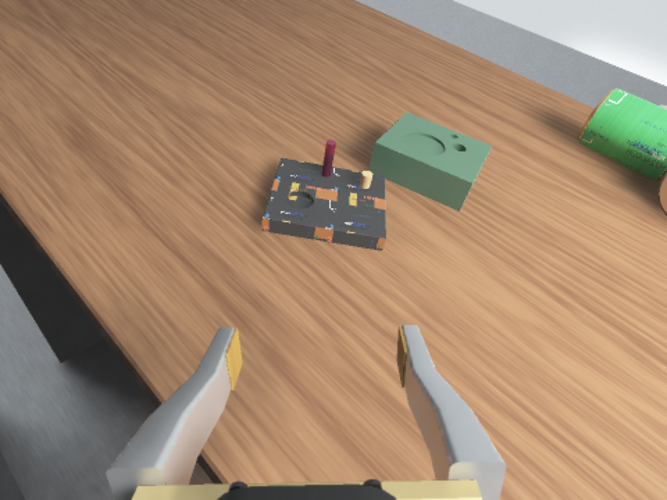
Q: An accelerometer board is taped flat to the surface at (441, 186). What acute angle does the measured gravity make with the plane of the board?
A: 0 deg
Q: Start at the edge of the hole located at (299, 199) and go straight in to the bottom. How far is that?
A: 0.5 cm
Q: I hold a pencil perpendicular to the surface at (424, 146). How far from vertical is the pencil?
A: 2 deg
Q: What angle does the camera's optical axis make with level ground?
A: 44 deg
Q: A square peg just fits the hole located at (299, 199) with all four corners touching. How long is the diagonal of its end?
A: 2.4 cm
